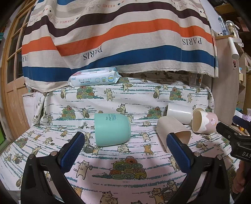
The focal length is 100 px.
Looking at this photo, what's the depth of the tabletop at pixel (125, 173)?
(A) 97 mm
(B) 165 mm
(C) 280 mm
(B) 165 mm
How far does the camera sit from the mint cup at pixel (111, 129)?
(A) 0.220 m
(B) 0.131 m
(A) 0.220 m
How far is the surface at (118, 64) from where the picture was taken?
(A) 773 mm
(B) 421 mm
(B) 421 mm
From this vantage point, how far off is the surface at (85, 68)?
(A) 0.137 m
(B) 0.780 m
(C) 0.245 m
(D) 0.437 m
(D) 0.437 m
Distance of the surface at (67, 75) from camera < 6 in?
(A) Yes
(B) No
(B) No
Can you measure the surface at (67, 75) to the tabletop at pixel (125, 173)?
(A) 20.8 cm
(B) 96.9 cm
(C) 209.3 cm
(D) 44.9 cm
(D) 44.9 cm
